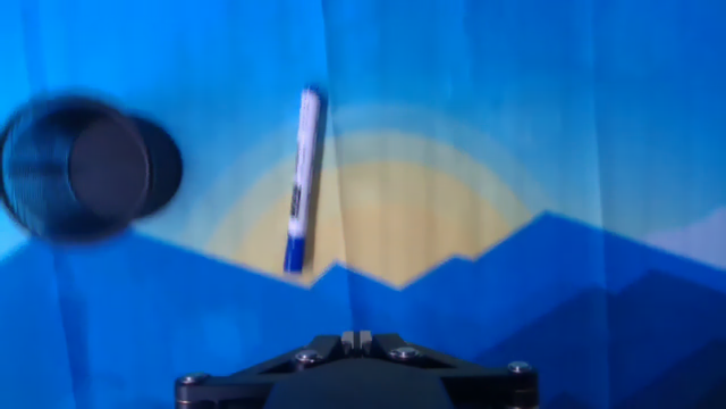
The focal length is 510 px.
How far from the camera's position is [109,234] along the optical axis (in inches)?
12.27

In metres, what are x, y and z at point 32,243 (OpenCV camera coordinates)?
(-0.253, 0.033, 0.390)

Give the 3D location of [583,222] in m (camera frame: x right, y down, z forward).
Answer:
(0.190, 0.020, 0.451)

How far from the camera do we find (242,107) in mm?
404

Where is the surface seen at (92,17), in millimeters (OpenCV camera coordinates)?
(-204, -135, 383)

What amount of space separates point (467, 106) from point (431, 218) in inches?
3.89

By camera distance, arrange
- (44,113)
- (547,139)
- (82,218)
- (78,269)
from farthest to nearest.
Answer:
(547,139), (78,269), (82,218), (44,113)

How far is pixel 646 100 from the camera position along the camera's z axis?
0.451 meters

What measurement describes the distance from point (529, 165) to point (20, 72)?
15.93 inches

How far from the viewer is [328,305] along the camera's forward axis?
0.424 meters

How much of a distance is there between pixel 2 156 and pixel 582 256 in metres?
0.436

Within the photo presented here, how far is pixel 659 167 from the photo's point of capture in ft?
1.501

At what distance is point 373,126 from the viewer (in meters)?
0.419

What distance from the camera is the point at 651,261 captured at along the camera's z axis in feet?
1.518

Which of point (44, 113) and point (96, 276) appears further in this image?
point (96, 276)

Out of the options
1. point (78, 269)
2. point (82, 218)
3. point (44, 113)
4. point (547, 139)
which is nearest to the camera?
point (44, 113)

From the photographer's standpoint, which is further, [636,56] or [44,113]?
[636,56]

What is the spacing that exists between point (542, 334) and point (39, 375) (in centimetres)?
41.3

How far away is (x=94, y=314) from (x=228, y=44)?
0.764ft

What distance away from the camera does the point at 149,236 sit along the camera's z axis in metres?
0.401

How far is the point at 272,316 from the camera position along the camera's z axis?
1.374 ft

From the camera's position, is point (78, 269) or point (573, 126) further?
point (573, 126)

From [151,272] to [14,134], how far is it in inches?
5.70
